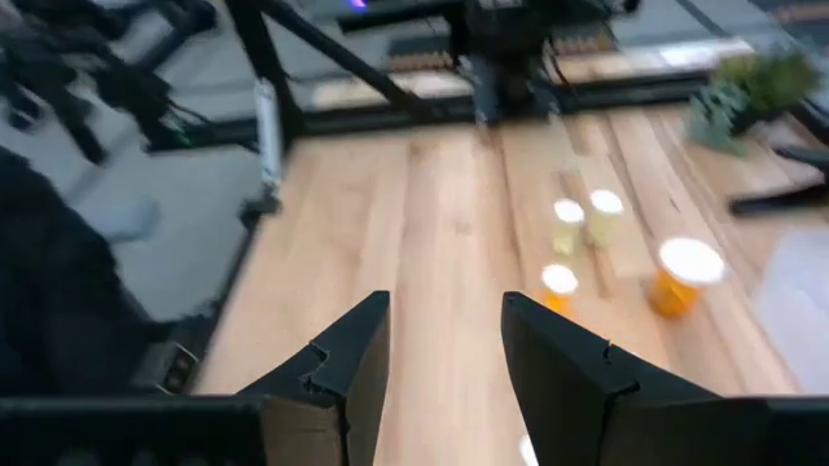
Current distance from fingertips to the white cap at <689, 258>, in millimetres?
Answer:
Looks like 336mm.
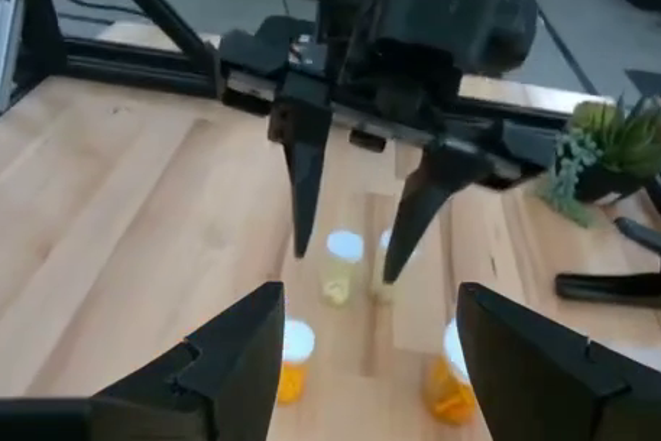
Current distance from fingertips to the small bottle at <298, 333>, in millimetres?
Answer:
Looks like 172mm.
